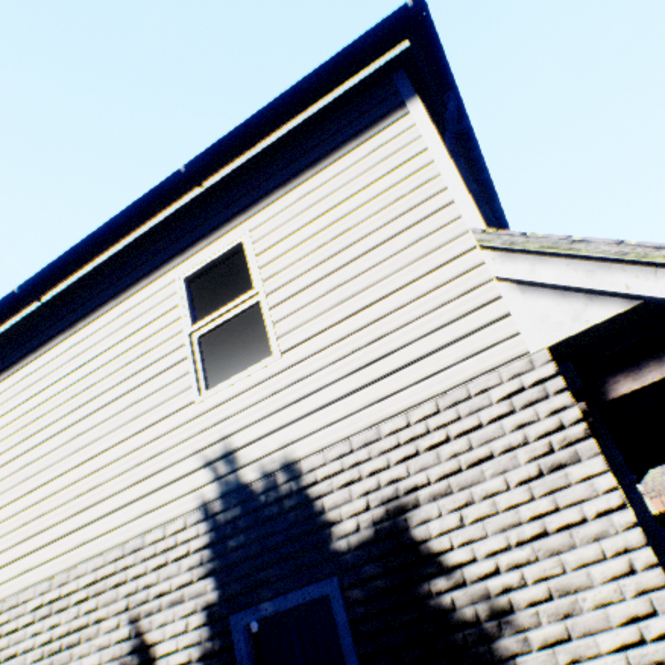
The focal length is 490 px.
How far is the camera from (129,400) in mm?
5372

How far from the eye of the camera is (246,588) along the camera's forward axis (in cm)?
391

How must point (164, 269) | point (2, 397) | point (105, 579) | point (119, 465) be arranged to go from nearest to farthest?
point (105, 579) < point (119, 465) < point (164, 269) < point (2, 397)

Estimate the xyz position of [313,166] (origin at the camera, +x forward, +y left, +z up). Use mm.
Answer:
(5128, 163, 1679)

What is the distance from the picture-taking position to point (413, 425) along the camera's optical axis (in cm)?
363

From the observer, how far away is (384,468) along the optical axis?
3638 mm

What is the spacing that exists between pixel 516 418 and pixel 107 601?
4104 mm

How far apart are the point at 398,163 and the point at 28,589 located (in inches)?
223

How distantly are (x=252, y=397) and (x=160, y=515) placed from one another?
1.42 meters

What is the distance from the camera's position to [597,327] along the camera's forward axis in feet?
10.7

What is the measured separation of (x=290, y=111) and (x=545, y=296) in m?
3.18

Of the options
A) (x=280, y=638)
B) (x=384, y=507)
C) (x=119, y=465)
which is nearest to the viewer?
(x=384, y=507)

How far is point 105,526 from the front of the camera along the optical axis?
4945 millimetres

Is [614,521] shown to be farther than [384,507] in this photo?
No

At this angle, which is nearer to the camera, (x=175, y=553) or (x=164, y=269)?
(x=175, y=553)

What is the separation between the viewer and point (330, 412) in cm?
405

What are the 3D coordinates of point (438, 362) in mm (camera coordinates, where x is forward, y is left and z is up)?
(3705, -832, -233)

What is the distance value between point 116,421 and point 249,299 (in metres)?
1.96

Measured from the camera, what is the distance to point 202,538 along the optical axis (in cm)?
430

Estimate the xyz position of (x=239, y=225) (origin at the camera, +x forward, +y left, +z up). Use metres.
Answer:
(5.41, 0.96, 1.12)

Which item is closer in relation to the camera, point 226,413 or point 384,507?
point 384,507

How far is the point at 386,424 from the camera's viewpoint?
3754mm

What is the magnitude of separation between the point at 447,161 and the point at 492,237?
3.42ft
